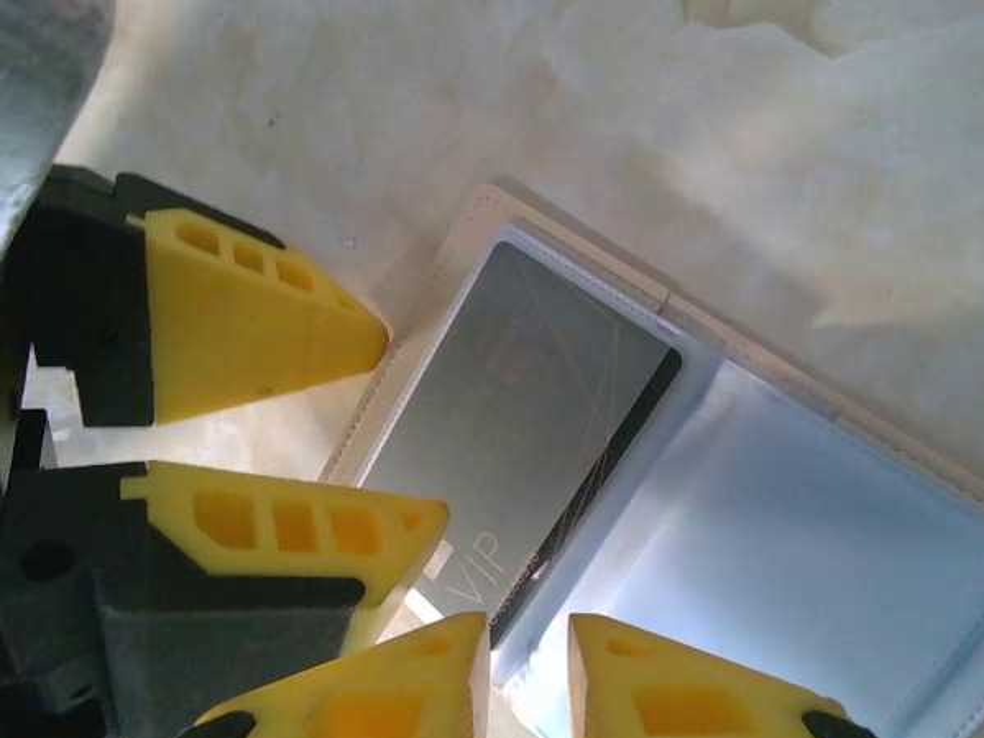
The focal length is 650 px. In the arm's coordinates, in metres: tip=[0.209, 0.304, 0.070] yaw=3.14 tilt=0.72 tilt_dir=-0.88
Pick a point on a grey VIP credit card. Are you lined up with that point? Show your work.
Grey VIP credit card: at (542, 382)
Going straight down, the gripper lands at: (647, 583)
Offset right in the image ≈ -0.026 m
Offset up in the image ≈ 0.045 m
Image right, in the arm's axes = (cos(yaw), sin(yaw)) = (cos(3.14), sin(3.14)) = (-1.000, 0.002)
Image up, in the arm's axes = (-sin(yaw), cos(yaw)) = (-0.002, -1.000)
Move = offset right * image right + offset up * image up = -0.026 * (-1.000, 0.002) + 0.045 * (-0.002, -1.000) = (0.026, -0.045) m
New position = tip + move = (0.209, 0.304) + (0.026, -0.045) = (0.235, 0.259) m
Distance to move = sqrt(0.026^2 + (-0.045)^2) = 0.052 m
Lined up (within 0.02 m)? 0.052 >= 0.02, so no
